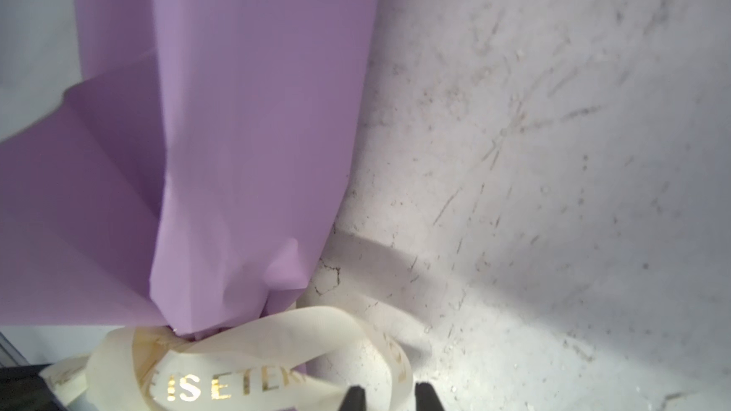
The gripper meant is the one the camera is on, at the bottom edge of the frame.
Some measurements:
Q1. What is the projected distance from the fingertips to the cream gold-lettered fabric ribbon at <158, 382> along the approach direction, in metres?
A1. 0.011

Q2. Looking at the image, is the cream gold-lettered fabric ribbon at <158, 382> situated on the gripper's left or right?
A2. left

